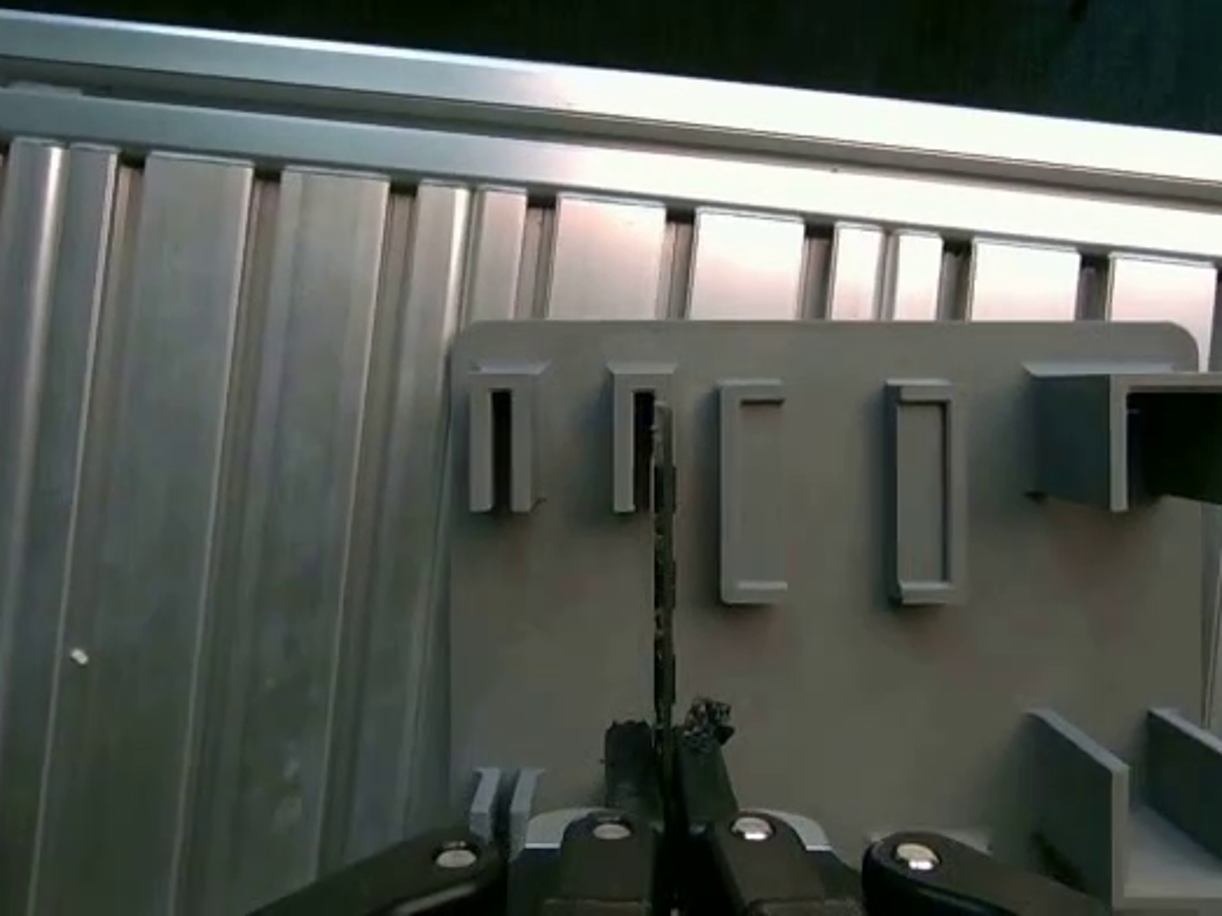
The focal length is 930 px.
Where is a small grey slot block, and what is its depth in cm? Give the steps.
Pixel: (931, 489)
Opposite edges: (926, 382), (926, 604)
Span in the image = 604 − 382 = 222 px
Actual span ≈ 5.8 cm
Distance = focal length × actual span ÷ span in the image = 930 × 5.8 ÷ 222 = 24.3 cm
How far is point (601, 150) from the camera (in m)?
0.261
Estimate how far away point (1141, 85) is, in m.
1.062
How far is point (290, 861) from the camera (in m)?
0.259
